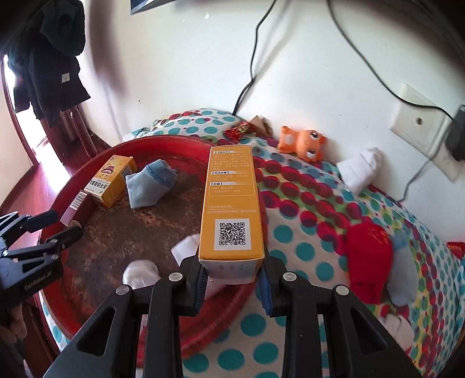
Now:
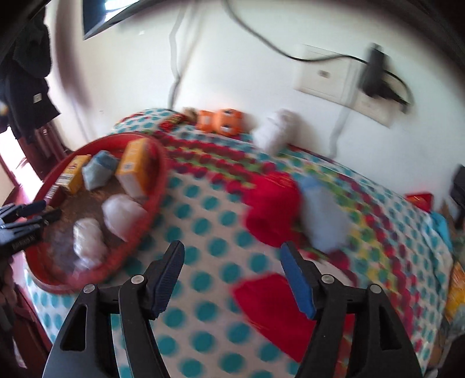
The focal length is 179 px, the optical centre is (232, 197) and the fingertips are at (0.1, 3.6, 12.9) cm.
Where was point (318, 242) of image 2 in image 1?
[397, 297]
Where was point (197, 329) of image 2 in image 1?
out of view
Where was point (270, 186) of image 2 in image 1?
[375, 244]
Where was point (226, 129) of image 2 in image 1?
[310, 155]
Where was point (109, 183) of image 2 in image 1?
[163, 203]
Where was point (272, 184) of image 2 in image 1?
[374, 240]
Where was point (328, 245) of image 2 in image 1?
[404, 300]
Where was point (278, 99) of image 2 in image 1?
[368, 133]
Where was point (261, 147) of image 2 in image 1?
[345, 183]
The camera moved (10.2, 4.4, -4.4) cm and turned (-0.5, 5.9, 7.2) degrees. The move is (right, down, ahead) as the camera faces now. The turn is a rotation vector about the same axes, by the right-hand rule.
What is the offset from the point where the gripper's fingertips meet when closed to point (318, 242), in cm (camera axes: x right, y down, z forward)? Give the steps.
Match in image 1: (397, 297)
Lens distortion: too large to triangulate
Depth by eye ≈ 18.6 cm
Right of the camera ≈ 10.0 cm
Down from the camera ≈ 5.2 cm
From the fingertips = (right, down, depth) − fingertips = (10.0, 5.2, 18.6) − (0.1, 3.6, 12.9) = (9.9, 1.6, 5.7) cm
If I closed now, would that point be between the fingertips? no
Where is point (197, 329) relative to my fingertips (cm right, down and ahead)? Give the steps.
Match in image 1: out of view, so can't triangulate
Depth by eye ≈ 14.1 cm
Right of the camera ≈ -3.4 cm
Down from the camera ≈ 13.1 cm
From the fingertips = (right, down, depth) − fingertips = (-3.4, 13.1, 14.1) − (0.1, 3.6, 12.9) = (-3.5, 9.5, 1.2) cm
If I closed now, would that point be between the fingertips? no
